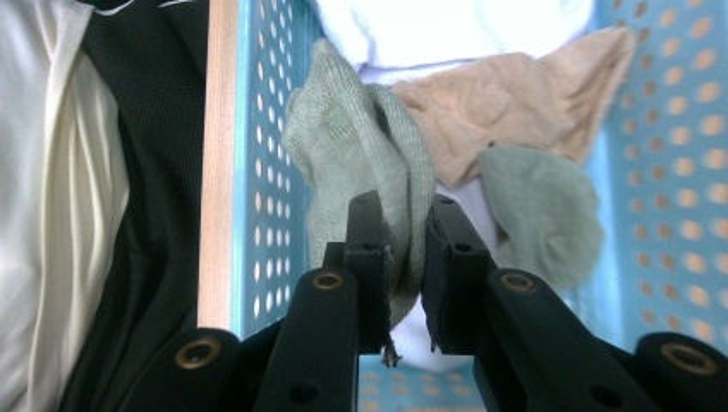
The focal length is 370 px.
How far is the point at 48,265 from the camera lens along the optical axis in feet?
0.704

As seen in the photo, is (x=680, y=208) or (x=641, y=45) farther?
(x=641, y=45)

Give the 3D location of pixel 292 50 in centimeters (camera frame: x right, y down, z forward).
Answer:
(-4.2, -9.1, 21.9)

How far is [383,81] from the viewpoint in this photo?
0.755 feet

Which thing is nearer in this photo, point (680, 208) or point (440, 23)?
point (680, 208)

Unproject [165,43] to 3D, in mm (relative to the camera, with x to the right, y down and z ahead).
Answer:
(-143, -117, 268)

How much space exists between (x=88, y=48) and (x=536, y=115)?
0.295 meters

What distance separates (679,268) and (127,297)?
0.323 metres

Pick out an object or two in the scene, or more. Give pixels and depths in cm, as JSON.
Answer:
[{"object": "basket", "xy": [679, 129], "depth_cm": 17.7}]

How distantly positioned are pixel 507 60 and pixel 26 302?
0.308 m

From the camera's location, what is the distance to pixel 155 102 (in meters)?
0.255

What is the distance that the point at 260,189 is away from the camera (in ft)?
0.547

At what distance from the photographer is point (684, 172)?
17.5 centimetres

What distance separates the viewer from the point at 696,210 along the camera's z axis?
169mm

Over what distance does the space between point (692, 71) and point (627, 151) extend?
0.050 metres

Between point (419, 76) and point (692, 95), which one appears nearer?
point (692, 95)

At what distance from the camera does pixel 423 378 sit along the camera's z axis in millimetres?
197

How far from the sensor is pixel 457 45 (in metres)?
0.227
